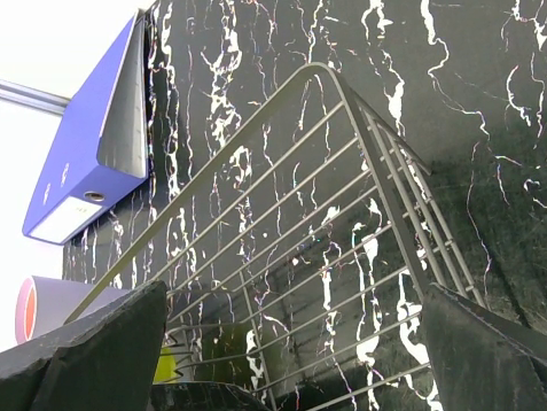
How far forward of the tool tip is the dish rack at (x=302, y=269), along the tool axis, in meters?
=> 0.145
